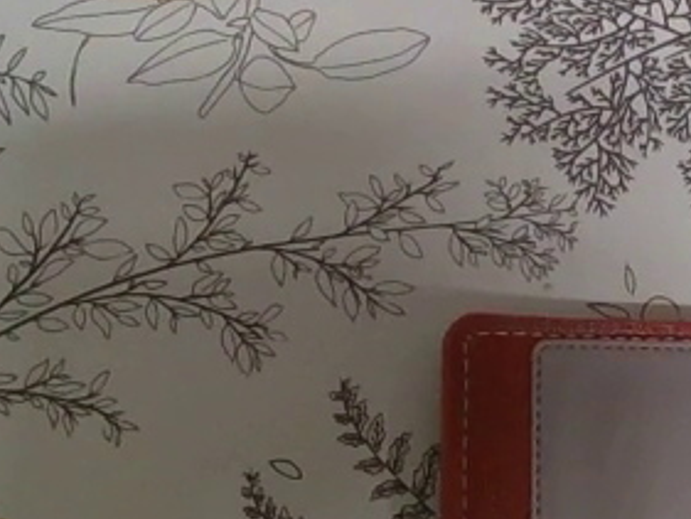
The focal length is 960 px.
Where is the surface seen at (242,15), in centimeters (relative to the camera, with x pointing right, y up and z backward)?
(-1.7, 4.1, -16.4)

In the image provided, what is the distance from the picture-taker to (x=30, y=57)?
160 mm

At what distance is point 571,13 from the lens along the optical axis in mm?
170

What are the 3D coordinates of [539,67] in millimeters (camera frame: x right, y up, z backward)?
(35, 34, -168)

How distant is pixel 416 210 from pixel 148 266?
1.73 inches

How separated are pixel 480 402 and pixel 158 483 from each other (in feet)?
0.165

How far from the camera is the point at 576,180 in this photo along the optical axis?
165mm

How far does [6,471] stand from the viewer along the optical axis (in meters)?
0.151

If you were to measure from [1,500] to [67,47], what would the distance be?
0.232ft

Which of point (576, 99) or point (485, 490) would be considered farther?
point (576, 99)

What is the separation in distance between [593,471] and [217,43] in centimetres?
9.4

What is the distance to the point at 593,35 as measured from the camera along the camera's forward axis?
0.170 m

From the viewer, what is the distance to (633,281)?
6.44 inches

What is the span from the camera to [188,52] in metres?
0.163

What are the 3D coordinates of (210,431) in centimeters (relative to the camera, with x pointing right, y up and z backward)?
(-2.0, -2.6, -15.4)

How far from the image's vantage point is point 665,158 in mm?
167

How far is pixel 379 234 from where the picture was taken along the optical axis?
6.33 inches

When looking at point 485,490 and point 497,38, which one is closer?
point 485,490

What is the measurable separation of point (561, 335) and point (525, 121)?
0.129ft
